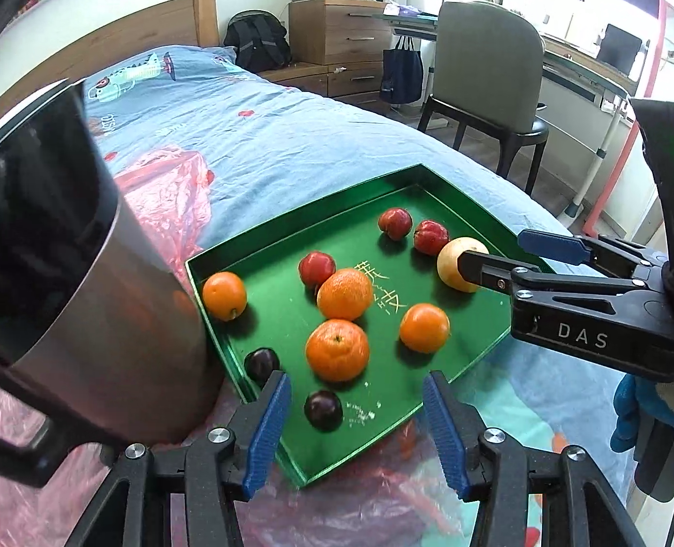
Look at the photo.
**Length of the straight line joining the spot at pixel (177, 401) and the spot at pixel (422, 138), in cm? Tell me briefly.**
My estimate is 51.4 centimetres.

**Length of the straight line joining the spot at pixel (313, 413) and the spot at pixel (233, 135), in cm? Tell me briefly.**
My estimate is 52.1 centimetres.

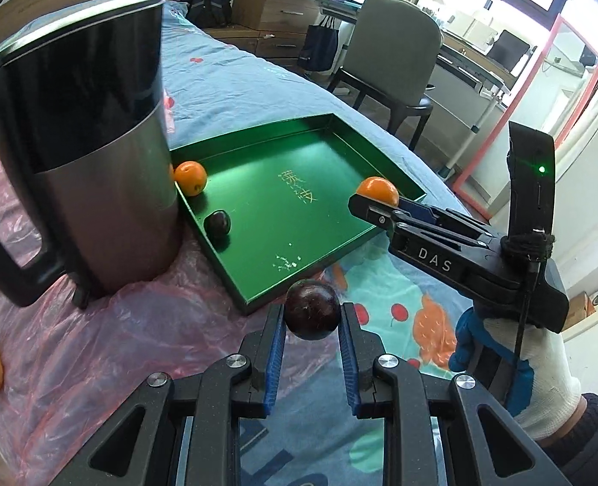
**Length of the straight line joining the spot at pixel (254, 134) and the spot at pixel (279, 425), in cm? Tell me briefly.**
My estimate is 35.7 centimetres.

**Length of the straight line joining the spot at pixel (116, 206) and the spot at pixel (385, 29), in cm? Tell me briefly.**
My estimate is 116.1 centimetres.

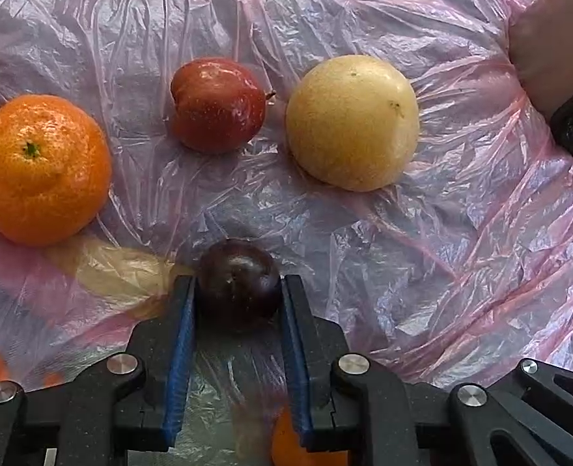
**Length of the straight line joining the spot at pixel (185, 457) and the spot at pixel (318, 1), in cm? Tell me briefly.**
My estimate is 19.2 centimetres.

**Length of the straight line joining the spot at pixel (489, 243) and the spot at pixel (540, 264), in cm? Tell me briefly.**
My estimate is 3.8 centimetres.

